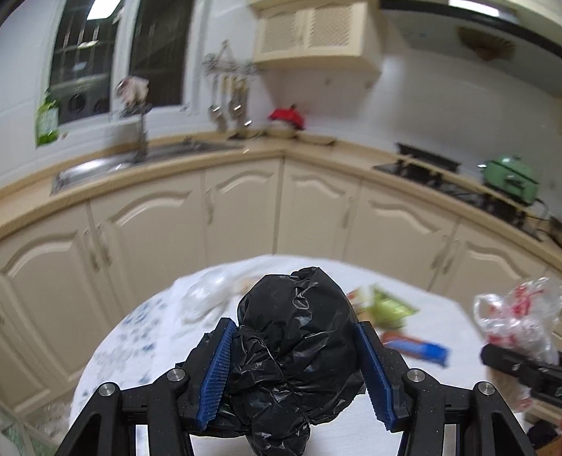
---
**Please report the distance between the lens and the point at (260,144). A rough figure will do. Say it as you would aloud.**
One hundred twenty centimetres

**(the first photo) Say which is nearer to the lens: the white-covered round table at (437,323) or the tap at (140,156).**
The white-covered round table

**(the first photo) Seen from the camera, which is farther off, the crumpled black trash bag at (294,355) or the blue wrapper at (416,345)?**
The blue wrapper

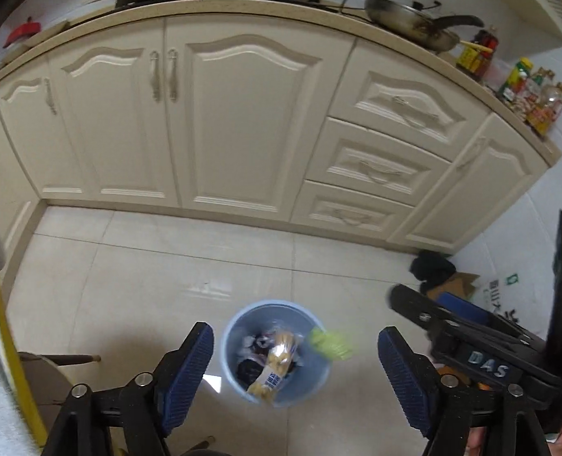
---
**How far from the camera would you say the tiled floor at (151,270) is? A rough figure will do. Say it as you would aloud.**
Eighty-three centimetres

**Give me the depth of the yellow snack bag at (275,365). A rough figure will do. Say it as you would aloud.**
Sixty-four centimetres

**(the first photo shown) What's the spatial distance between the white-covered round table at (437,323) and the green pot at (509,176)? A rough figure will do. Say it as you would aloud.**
Seventy-four centimetres

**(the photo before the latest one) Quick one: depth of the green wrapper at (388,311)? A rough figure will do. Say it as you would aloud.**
Twenty-seven centimetres

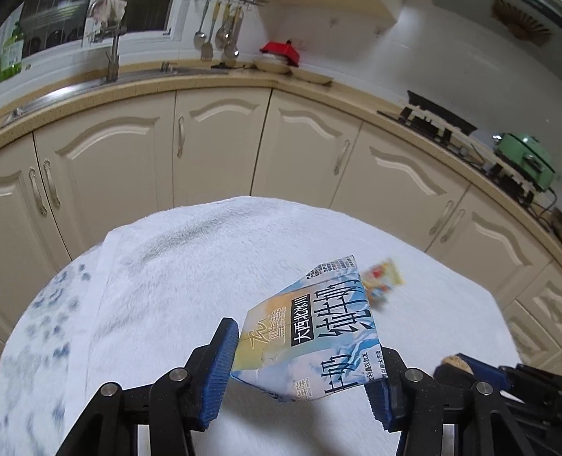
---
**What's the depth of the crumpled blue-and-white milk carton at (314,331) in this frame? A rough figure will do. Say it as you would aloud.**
Nine centimetres

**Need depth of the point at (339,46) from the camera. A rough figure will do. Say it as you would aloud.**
One hundred nine centimetres

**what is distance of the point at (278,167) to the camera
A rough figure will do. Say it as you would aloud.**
Ninety-three centimetres

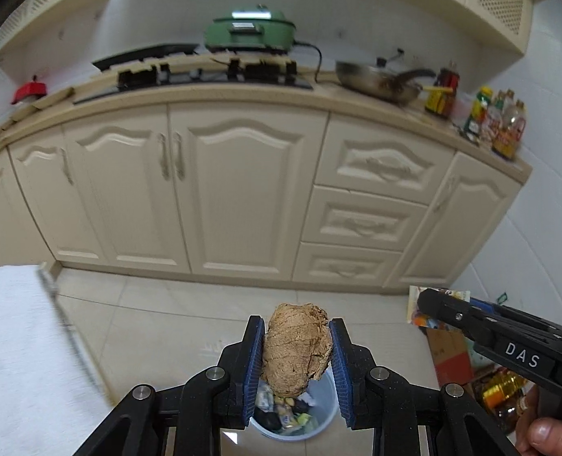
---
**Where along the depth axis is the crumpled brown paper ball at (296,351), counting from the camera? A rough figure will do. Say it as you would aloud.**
Ten centimetres

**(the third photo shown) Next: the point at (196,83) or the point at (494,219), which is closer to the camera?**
The point at (494,219)

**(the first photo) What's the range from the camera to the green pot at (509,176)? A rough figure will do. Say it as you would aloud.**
Sixty-three centimetres

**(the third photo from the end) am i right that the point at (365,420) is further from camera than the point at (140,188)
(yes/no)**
No

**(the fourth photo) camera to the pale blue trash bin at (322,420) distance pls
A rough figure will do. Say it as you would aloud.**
Sixty-six centimetres

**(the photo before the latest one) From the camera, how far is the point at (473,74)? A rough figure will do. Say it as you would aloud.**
Seventy-six centimetres

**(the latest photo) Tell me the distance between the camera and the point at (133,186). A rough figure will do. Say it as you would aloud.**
Eighty centimetres

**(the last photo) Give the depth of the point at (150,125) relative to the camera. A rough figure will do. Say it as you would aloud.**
Sixty-seven centimetres

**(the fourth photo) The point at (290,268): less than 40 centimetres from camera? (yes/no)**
No

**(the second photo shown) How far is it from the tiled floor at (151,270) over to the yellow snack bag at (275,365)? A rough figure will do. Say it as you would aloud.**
Fifty-three centimetres

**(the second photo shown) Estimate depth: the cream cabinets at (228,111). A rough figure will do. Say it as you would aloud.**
Fifty-seven centimetres

